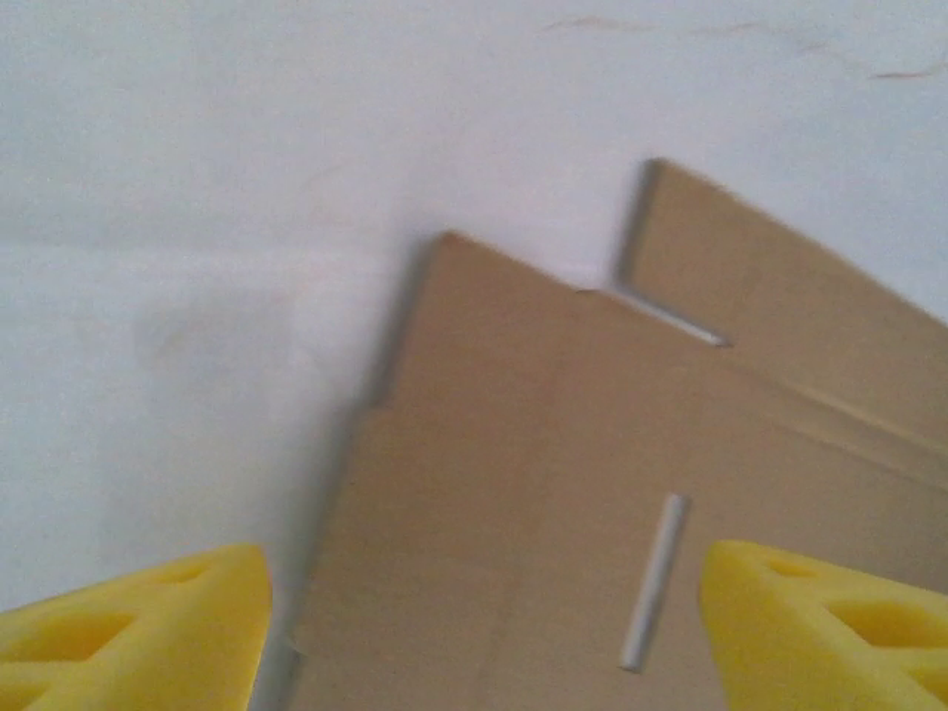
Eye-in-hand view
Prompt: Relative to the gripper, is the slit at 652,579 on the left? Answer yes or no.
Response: No

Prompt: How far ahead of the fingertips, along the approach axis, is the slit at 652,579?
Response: 0.069 m

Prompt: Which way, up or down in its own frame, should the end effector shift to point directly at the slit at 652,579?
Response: Down

